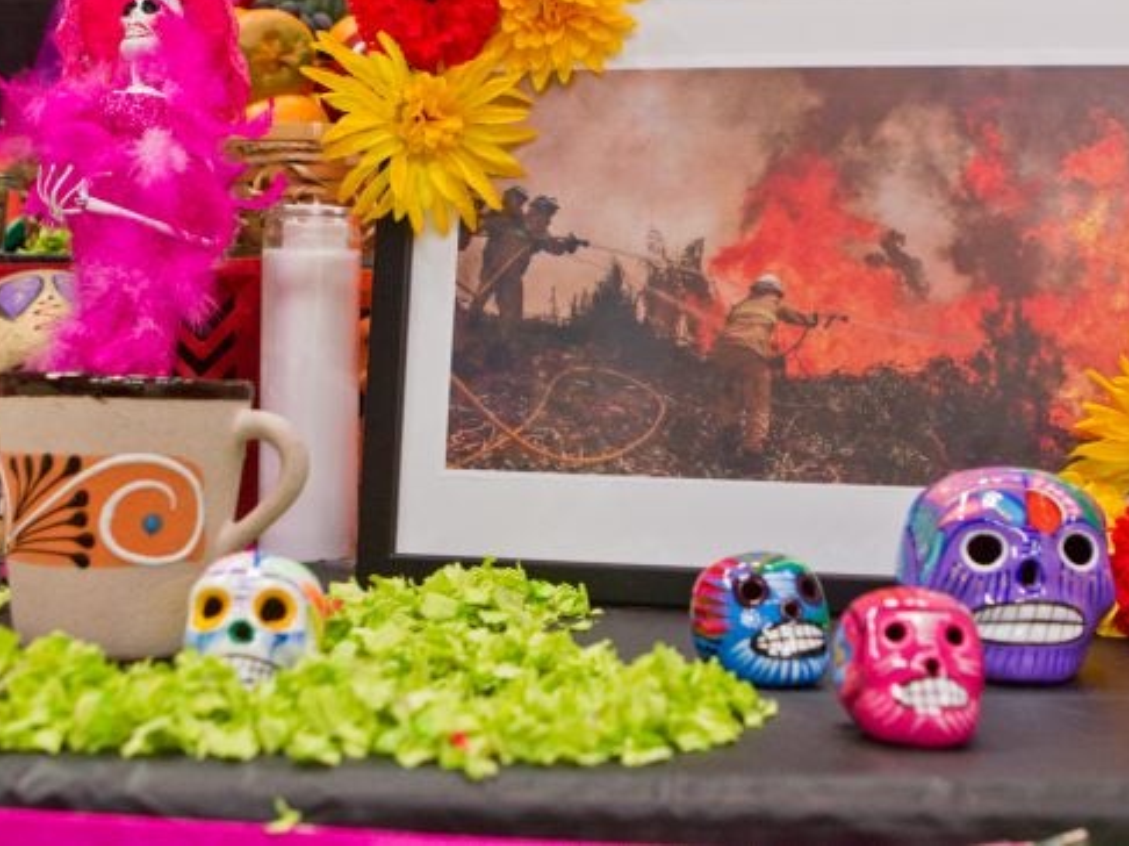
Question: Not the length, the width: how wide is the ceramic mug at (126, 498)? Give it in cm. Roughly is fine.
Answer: 12

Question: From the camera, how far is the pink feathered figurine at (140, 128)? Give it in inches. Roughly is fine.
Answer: 49

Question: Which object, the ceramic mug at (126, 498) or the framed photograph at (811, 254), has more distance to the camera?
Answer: framed photograph

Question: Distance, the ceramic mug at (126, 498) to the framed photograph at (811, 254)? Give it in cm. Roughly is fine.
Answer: 40

